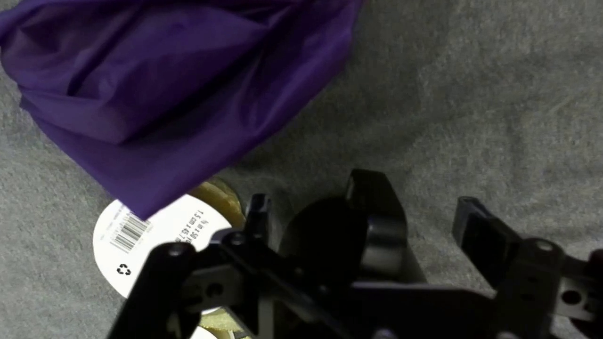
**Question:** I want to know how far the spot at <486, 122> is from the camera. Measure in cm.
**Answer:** 19.9cm

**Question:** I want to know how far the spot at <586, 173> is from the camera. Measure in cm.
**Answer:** 20.8cm

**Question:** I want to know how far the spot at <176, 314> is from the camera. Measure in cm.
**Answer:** 8.4cm

